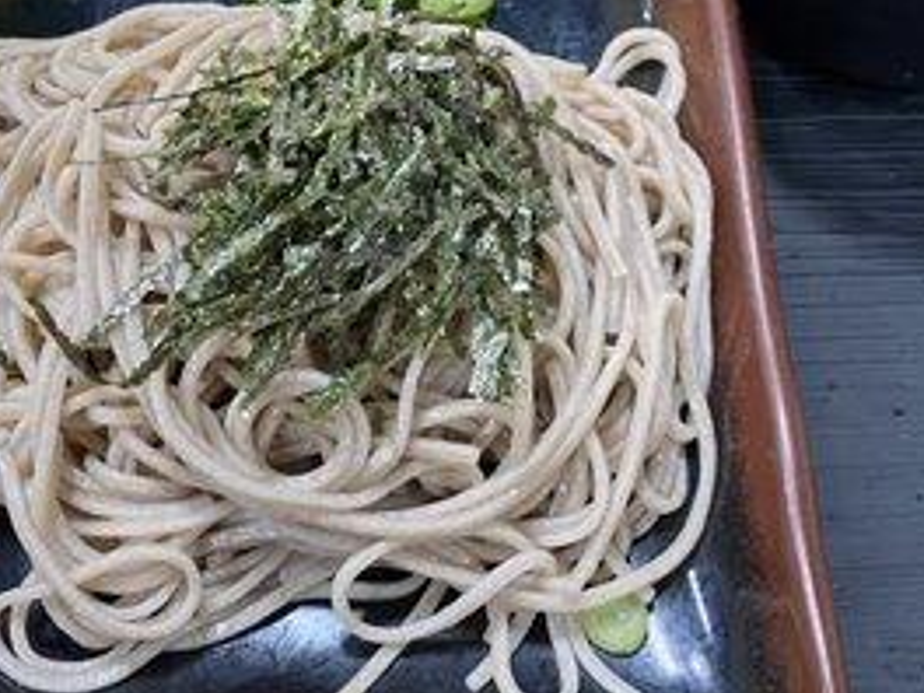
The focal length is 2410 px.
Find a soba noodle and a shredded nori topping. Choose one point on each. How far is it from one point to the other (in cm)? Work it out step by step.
Soba noodle: pixel (271, 460), depth ≈ 37.9 cm
Shredded nori topping: pixel (355, 204), depth ≈ 36.8 cm
Offset across the image ≈ 4.2 cm
Depth offset = 37.9 − 36.8 = 1.1 cm
Straight-line distance = √(offset across the image² + depth offset²) = √(4.2² + 1.1²) = 4.3 cm
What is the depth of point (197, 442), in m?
0.367
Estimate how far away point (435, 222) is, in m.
0.371
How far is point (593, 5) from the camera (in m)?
0.444
